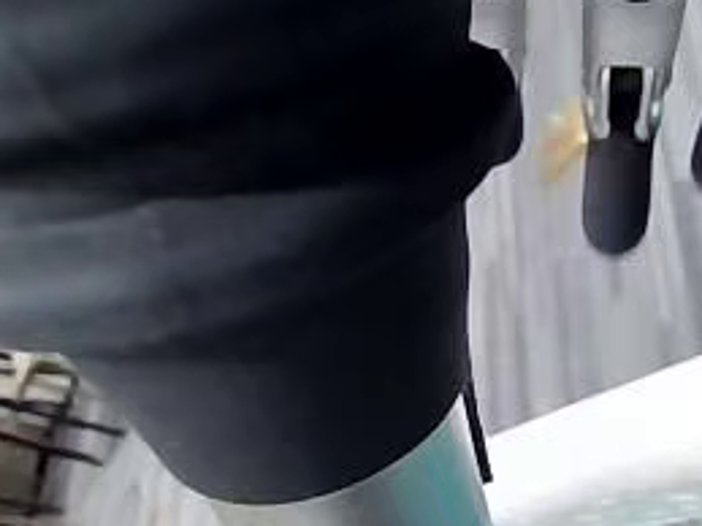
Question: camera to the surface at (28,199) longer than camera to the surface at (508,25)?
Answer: No

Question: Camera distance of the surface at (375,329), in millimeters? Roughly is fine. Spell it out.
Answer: Seventy-one millimetres

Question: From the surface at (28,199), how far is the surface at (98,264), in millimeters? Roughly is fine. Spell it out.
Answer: Six millimetres

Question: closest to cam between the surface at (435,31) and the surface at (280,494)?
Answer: The surface at (435,31)

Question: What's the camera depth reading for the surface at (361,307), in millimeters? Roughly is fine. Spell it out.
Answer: Sixty-nine millimetres

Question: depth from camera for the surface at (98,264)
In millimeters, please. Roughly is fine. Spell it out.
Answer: Sixty-five millimetres

